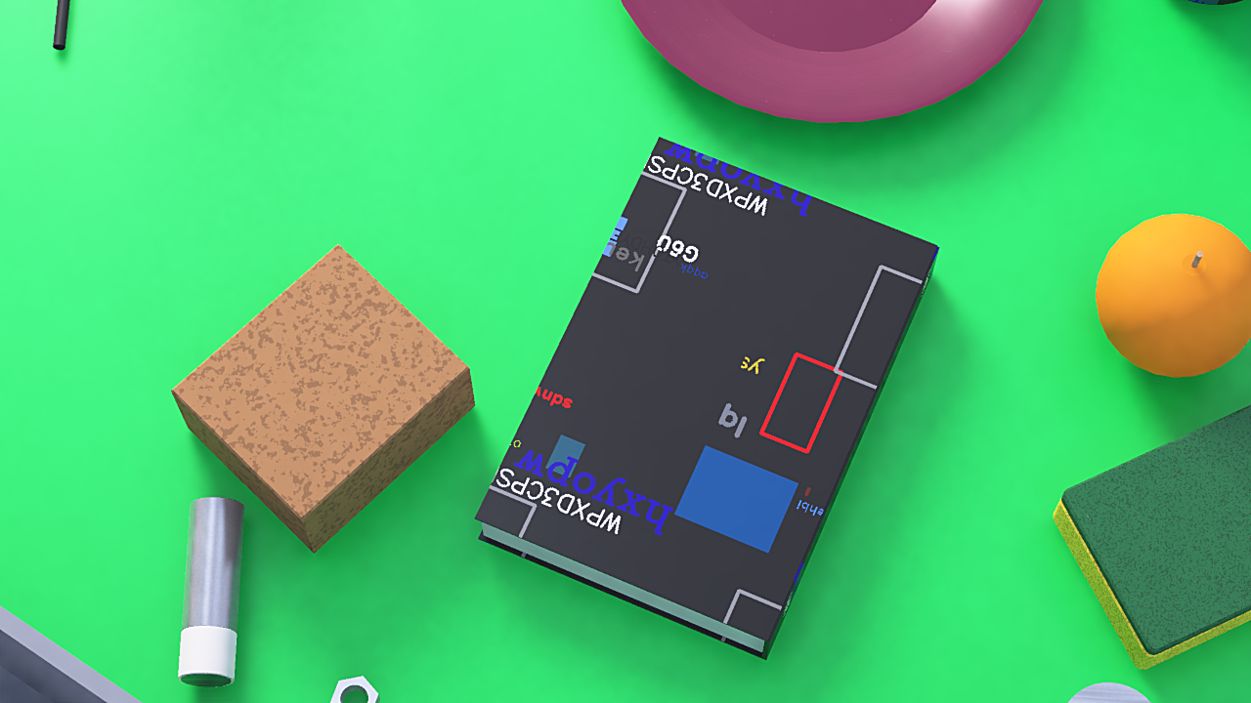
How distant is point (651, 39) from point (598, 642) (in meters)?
0.254

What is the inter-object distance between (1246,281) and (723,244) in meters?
0.203

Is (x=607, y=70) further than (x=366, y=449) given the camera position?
Yes

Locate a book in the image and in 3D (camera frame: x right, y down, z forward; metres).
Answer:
(709, 396), at (0.033, 0.018, 0.998)

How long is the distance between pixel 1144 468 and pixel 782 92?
0.217 metres

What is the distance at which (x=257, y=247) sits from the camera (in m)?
1.050

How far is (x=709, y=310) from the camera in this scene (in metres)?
1.011

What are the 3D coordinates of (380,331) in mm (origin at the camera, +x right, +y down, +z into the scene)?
(-95, -8, 990)

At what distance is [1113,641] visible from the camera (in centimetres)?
98.7

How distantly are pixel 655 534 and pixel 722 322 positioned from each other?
9.2 cm

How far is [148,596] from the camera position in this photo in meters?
0.995

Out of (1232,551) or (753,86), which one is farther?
(753,86)

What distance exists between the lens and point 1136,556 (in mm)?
971

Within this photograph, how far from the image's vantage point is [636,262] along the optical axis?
1.019 m

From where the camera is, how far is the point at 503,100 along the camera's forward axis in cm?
107.6

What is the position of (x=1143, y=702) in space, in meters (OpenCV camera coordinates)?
(0.150, 0.102, 0.742)

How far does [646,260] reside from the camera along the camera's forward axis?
3.345ft

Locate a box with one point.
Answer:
(325, 397)
